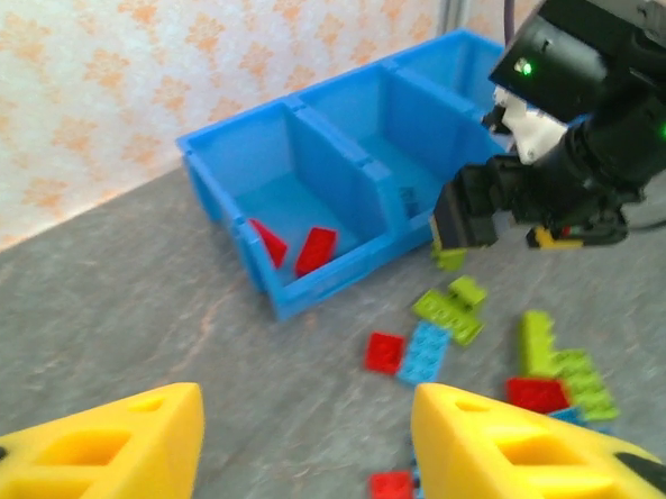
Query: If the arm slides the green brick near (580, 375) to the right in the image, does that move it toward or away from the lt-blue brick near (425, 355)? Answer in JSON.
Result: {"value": "away from"}
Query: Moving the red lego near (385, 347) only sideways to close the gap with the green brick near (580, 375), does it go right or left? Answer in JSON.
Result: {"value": "right"}
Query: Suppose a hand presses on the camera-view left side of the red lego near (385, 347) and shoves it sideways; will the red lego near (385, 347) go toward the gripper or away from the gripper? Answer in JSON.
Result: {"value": "away from the gripper"}
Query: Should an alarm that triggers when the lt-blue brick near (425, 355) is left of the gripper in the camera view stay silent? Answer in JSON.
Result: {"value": "yes"}
